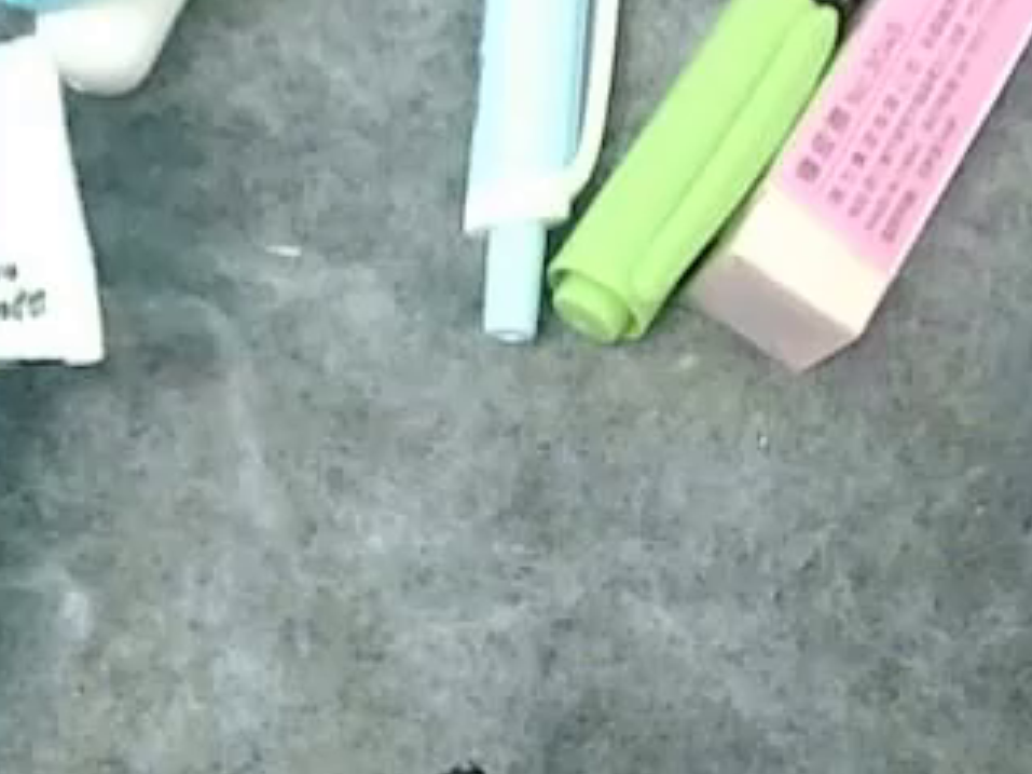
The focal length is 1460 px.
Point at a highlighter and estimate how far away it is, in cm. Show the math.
Location: (726, 124)
Edge pixels: (706, 39), (806, 105)
Size in the image = √((806 - 706)² + (105 - 39)²) = 120 px
Actual size ≈ 1.2 cm
Distance = focal length × actual size / size in the image = 1460 × 1.2 / 120 = 14.6 cm
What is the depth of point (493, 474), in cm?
14.3
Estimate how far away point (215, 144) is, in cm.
14.1
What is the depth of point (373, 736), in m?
0.137
